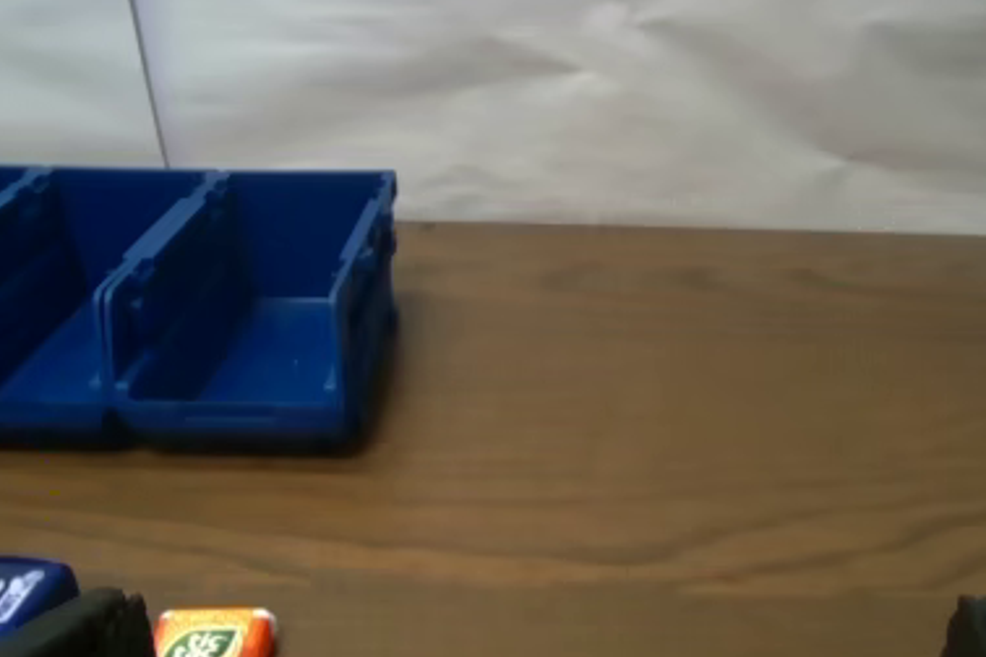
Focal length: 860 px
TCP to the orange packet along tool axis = 0.118 m
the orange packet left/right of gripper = left
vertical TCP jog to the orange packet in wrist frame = down: 0.141 m
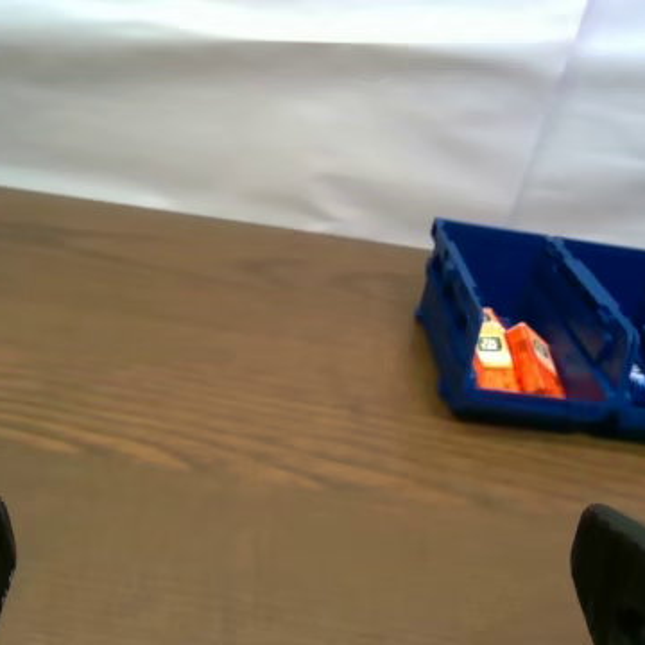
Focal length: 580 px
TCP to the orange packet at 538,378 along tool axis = 0.268 m
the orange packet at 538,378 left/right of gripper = right
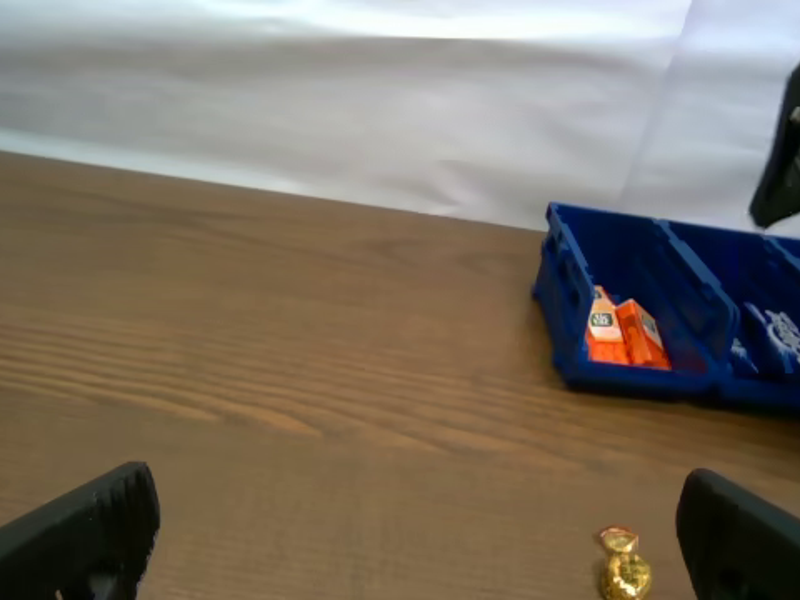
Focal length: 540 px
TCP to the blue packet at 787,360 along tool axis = 0.259 m
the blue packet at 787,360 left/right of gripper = right
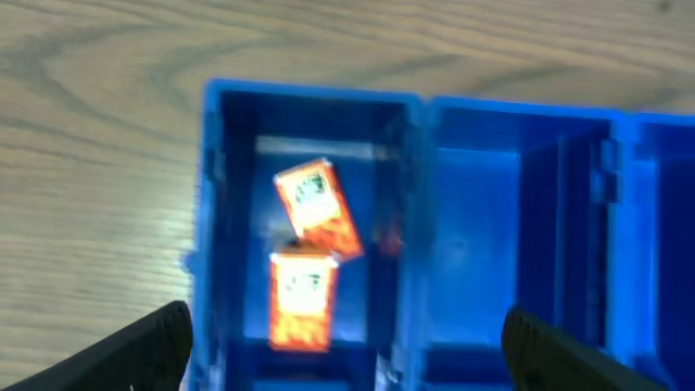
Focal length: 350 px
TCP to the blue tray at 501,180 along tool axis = 0.159 m
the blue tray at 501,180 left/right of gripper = right
